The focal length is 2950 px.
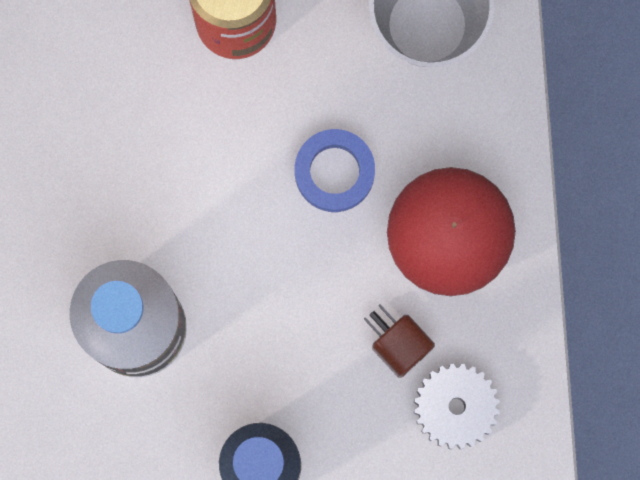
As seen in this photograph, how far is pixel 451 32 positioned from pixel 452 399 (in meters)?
0.239

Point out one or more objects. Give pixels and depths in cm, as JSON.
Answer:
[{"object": "gear", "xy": [472, 401], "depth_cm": 188.5}]

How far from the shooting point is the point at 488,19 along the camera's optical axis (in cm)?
185.2

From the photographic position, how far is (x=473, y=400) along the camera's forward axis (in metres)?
1.885

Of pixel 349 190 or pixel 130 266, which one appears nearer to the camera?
pixel 130 266

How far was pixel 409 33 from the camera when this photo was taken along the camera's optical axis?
1926mm

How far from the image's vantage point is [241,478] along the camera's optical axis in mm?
1752

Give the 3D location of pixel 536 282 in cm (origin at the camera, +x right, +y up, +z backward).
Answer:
(14.1, -2.8, -191.5)

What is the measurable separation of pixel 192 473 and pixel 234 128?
226 millimetres

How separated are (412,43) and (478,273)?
0.559ft

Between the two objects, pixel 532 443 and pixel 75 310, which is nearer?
pixel 75 310

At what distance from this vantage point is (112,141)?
75.71 inches

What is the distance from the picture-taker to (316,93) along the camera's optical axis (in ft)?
6.319

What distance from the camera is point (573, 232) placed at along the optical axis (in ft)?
8.613

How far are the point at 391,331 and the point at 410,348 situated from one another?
0.053 ft

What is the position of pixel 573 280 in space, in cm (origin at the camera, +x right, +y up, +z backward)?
(22.5, -3.6, -262.1)

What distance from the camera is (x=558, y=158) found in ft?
8.632
